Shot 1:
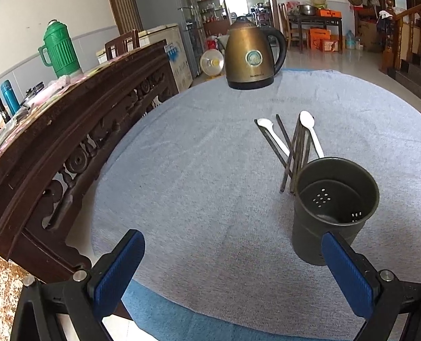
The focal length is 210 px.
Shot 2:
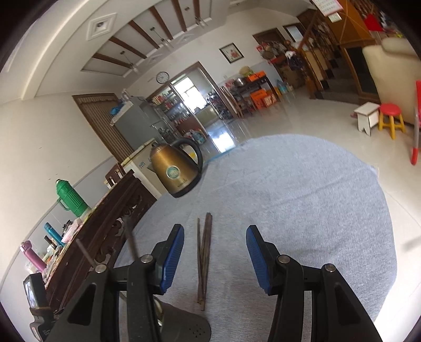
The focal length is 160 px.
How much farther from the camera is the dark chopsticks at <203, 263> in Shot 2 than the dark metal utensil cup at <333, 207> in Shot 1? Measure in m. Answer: 0.09 m
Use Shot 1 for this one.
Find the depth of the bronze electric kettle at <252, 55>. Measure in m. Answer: 0.53 m
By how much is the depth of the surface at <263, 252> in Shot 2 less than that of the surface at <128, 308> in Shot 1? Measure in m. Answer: 0.13 m
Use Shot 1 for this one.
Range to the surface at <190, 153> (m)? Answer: 0.42 m
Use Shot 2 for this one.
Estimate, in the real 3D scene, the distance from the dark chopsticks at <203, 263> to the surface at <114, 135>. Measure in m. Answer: 3.04 m
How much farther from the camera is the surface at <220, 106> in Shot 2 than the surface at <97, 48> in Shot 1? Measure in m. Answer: 2.78 m
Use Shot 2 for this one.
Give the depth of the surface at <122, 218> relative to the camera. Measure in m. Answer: 0.72 m
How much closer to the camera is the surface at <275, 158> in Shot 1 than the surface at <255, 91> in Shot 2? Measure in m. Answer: 3.26 m
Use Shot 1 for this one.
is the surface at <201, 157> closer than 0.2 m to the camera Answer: no
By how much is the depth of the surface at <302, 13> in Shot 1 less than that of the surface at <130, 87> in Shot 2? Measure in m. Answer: 0.97 m
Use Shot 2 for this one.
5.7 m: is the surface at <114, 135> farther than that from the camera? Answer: no
